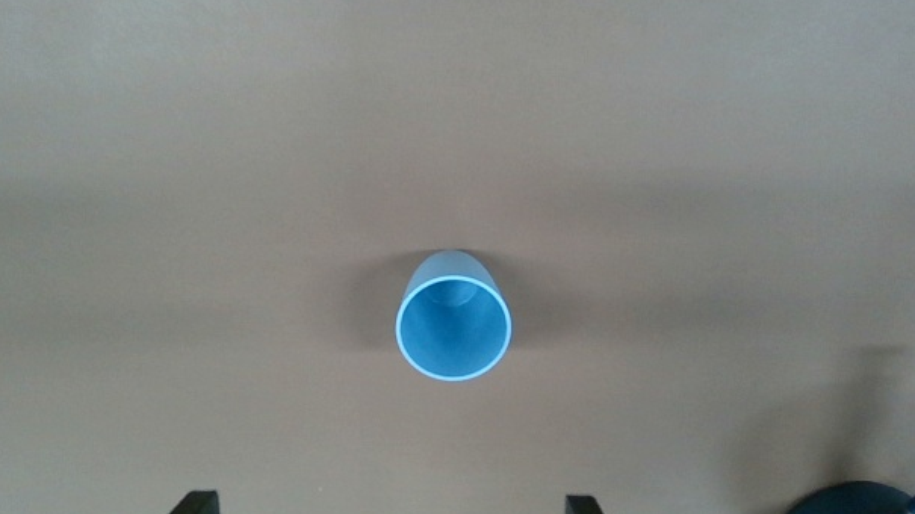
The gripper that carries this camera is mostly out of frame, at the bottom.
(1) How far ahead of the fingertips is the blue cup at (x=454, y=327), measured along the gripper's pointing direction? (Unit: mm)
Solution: 312
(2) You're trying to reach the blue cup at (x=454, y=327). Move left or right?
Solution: right
